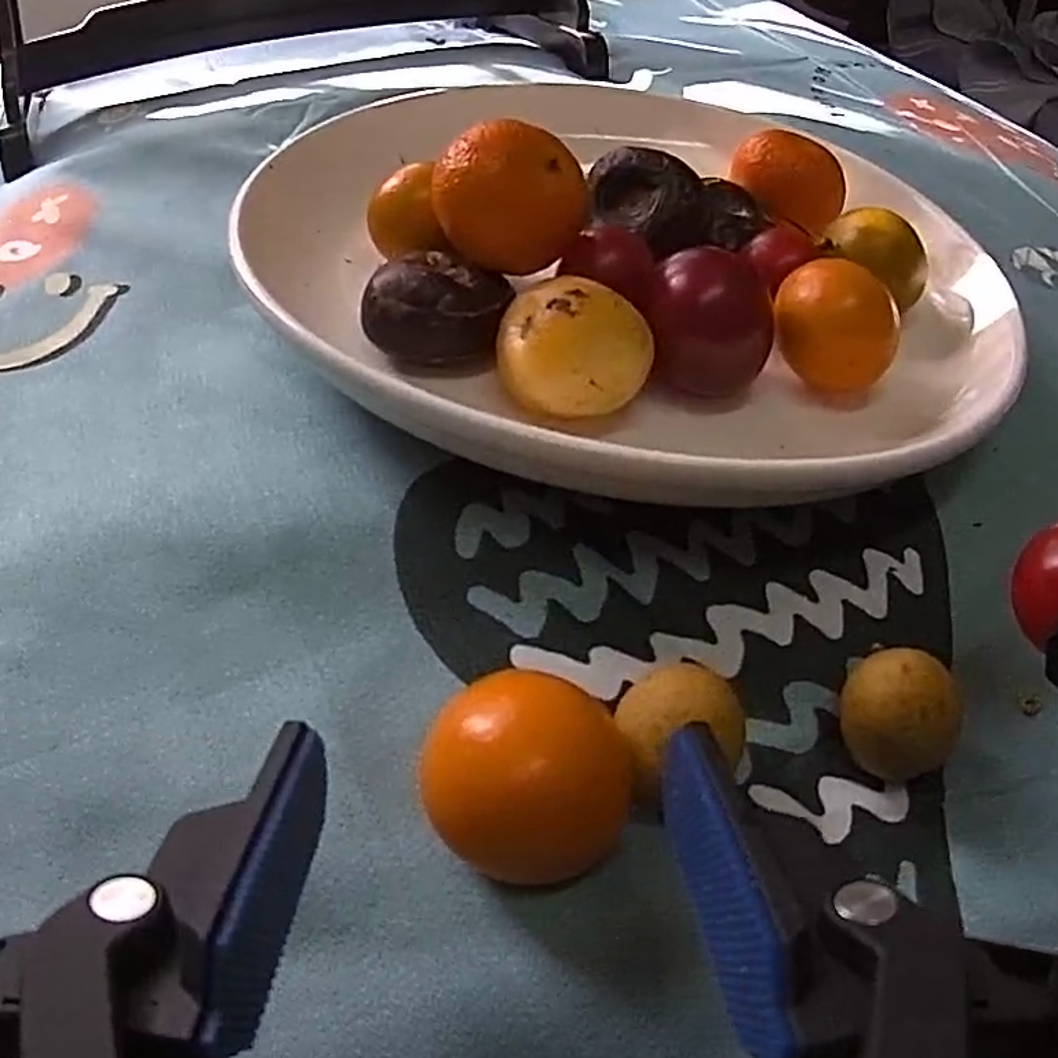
Input: gripper aperture needed for the small orange fruit at (x=526, y=765)? Round it.
Output: 4 centimeters
Input: Tell which is farther away: the white plate at (x=303, y=255) or the tangerine at (x=832, y=305).
Output: The white plate
Input: What distance separates the small orange fruit at (x=526, y=765) from the camera? Round it.
Output: 13 centimeters
